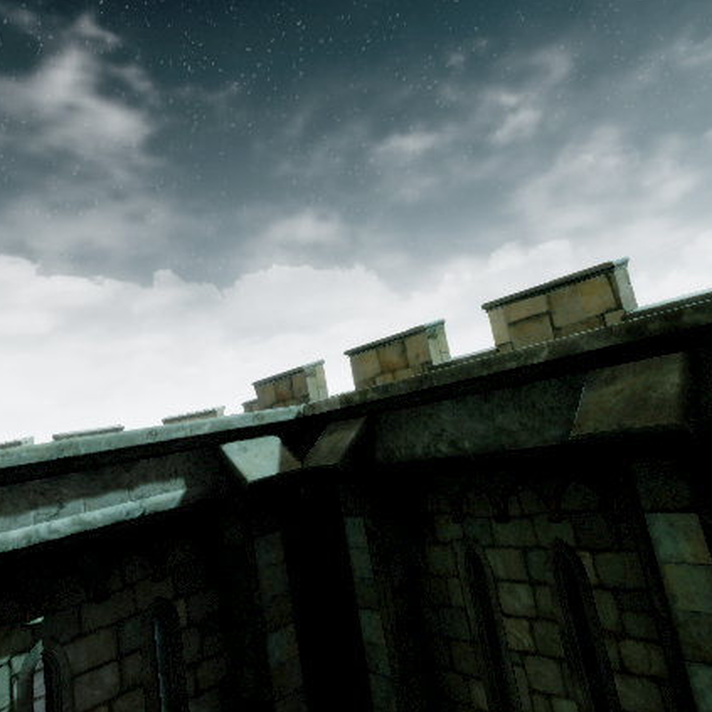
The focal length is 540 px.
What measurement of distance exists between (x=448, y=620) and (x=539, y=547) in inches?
56.8

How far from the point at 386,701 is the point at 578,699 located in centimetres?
196

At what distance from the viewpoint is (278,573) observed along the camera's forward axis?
6.06 metres

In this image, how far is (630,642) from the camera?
4.37m

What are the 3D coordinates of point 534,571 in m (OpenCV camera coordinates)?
(1.59, 1.88, 4.94)

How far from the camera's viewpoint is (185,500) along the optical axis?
577 cm

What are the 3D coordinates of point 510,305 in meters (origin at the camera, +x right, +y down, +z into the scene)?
(2.60, -0.87, 8.84)

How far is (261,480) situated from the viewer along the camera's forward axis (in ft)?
18.7

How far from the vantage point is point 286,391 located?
1377 centimetres

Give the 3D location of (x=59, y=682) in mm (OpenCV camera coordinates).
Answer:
(-2511, 2749, 5077)

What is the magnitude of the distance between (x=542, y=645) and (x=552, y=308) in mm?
4893

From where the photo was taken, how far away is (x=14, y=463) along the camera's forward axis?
4.78 meters

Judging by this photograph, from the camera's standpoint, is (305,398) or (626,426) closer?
(626,426)

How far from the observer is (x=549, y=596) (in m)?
4.86

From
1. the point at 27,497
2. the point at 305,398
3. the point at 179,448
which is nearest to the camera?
the point at 27,497

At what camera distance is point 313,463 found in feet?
19.4

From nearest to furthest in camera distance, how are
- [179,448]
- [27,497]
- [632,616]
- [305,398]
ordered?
[632,616] < [27,497] < [179,448] < [305,398]

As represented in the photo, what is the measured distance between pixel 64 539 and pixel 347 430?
277 cm

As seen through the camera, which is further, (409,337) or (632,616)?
(409,337)

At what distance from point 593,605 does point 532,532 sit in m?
0.69

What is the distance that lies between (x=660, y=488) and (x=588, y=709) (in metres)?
2.25

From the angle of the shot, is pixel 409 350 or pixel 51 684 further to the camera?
pixel 409 350

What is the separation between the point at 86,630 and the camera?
17.2 ft
